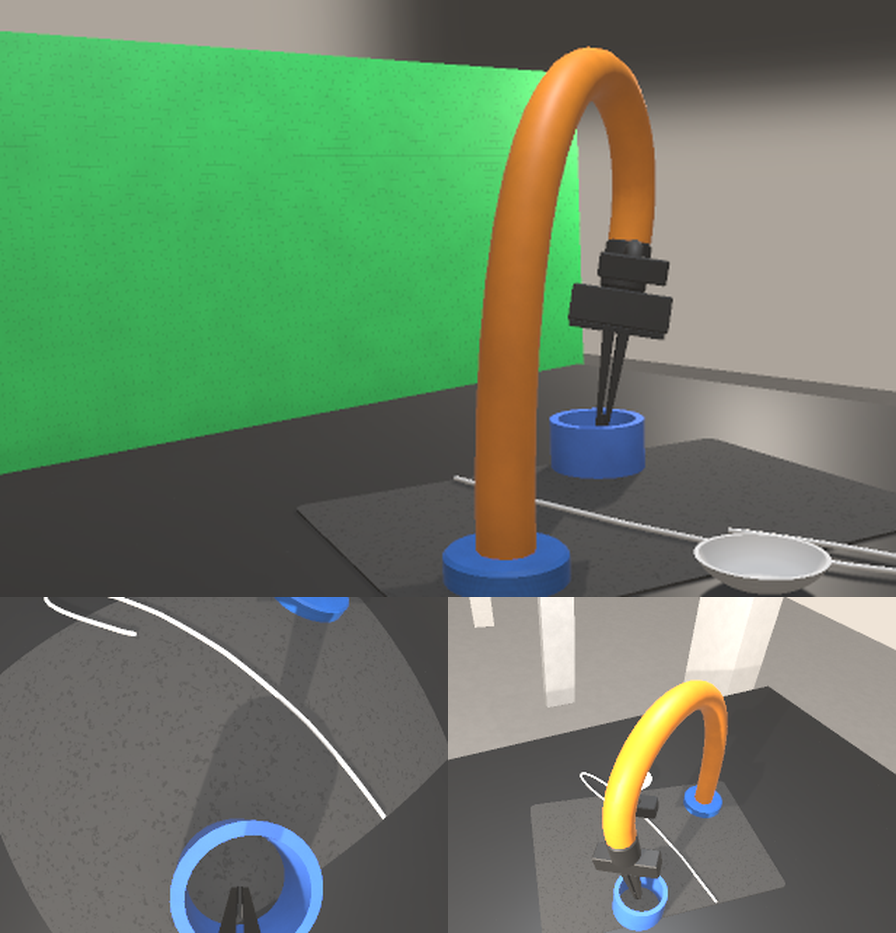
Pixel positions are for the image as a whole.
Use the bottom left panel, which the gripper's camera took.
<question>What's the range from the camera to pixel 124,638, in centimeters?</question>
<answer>20.0 cm</answer>
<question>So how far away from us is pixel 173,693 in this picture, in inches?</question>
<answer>7.7 in</answer>
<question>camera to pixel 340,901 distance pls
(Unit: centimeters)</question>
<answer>18.1 cm</answer>
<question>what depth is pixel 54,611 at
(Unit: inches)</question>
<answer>7.9 in</answer>
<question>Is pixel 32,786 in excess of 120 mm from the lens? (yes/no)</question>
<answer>yes</answer>
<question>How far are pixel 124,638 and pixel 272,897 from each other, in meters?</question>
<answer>0.254 m</answer>
